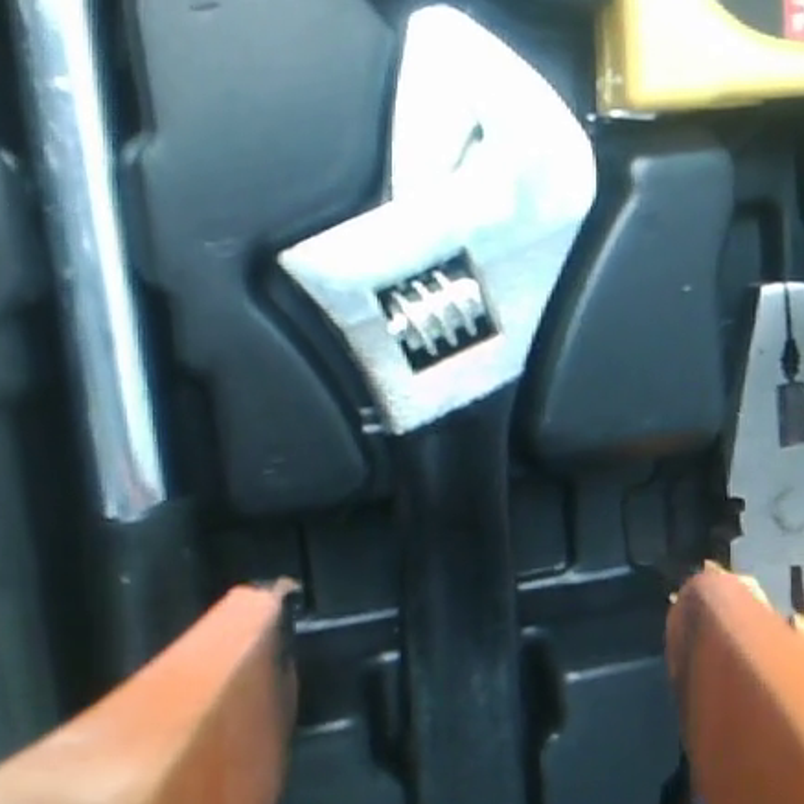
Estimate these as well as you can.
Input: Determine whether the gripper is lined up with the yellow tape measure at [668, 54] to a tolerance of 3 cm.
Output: No.
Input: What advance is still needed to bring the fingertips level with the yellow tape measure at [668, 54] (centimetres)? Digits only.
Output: 4.6
